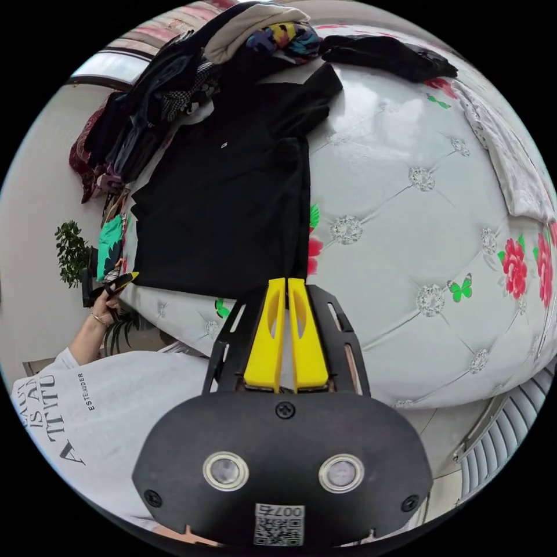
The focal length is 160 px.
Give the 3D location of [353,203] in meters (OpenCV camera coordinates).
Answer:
(0.079, -0.088, 0.153)

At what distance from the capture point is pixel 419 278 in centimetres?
12.8

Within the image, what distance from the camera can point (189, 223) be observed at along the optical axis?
256 mm

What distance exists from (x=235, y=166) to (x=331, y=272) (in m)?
0.221

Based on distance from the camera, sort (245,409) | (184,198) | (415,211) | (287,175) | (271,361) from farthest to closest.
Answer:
(184,198) > (287,175) > (415,211) > (271,361) > (245,409)

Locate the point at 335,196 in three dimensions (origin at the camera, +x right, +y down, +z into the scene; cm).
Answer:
(6.2, -10.0, 16.1)

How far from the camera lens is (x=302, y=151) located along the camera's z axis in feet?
0.548

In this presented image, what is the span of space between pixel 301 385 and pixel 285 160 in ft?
0.763

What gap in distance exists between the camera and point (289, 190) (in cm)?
17.3

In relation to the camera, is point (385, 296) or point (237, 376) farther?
point (385, 296)

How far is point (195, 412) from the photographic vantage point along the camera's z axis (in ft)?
0.134

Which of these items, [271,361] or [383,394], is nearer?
[271,361]

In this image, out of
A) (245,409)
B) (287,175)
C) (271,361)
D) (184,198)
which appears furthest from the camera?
(184,198)

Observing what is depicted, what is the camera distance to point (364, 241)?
0.151 m

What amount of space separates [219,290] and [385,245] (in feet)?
0.712

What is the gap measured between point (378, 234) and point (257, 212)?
0.147m

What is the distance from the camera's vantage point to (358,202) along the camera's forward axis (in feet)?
0.496

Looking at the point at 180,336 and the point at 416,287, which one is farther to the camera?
the point at 180,336

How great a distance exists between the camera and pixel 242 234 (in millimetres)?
210

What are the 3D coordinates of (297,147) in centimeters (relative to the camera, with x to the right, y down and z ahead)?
(2.2, -17.5, 16.4)

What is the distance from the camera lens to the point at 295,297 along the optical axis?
105 mm

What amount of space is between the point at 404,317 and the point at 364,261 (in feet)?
0.228

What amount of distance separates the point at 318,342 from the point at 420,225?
0.162m
